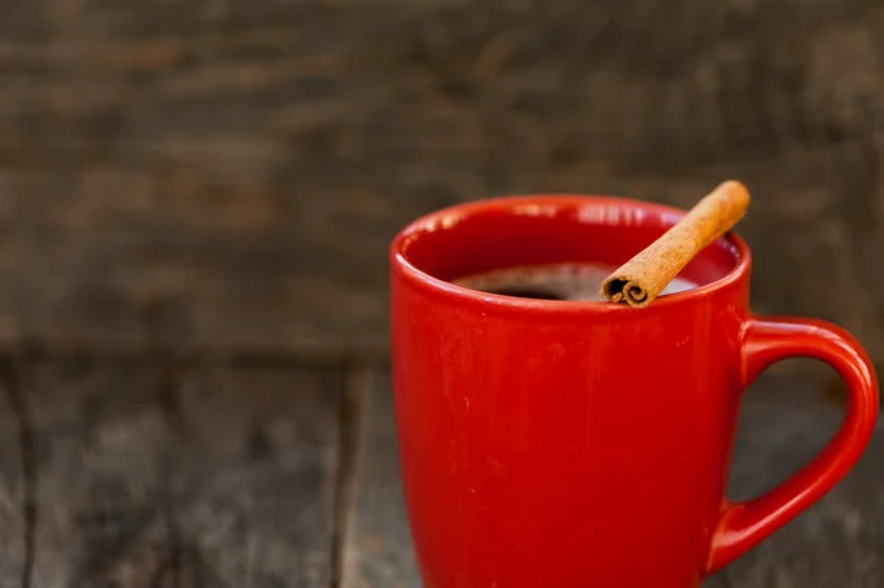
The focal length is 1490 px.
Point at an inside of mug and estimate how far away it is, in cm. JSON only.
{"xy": [553, 236], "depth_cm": 39.4}
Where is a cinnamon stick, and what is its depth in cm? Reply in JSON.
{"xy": [676, 246], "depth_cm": 33.8}
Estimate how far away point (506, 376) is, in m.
0.326
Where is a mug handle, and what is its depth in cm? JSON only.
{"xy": [824, 464], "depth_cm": 34.7}
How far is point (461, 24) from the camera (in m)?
0.480
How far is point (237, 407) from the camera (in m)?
0.491
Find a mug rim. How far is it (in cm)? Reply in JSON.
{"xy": [534, 302], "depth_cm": 32.0}
